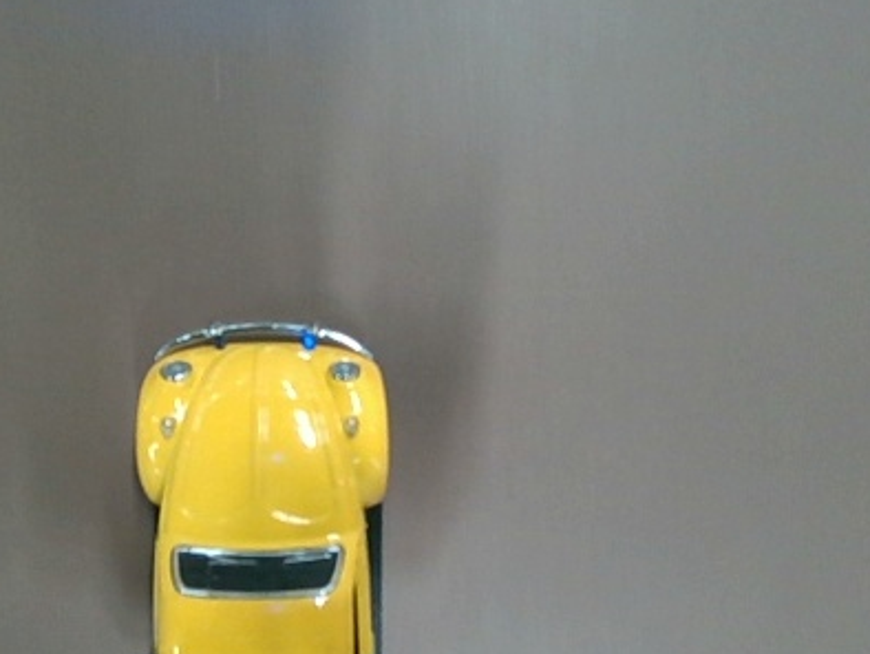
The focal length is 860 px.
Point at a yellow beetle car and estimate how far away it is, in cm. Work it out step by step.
Pixel: (263, 420)
Endpoints: (155, 597), (376, 597)
Size in the image = 376 - 155 = 221 px
True size ~ 3.7 cm
Distance from the camera = focal length * true size / size in the image = 860 * 3.7 / 221 = 14.4 cm
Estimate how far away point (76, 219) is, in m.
0.162
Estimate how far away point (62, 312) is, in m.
0.165
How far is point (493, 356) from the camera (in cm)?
16.7
